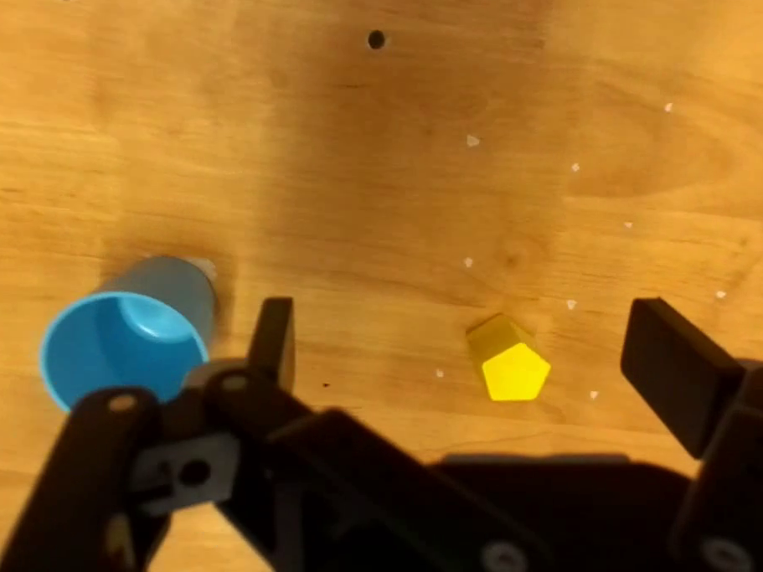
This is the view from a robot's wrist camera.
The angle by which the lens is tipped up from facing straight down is 21°.
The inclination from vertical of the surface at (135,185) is 90°.
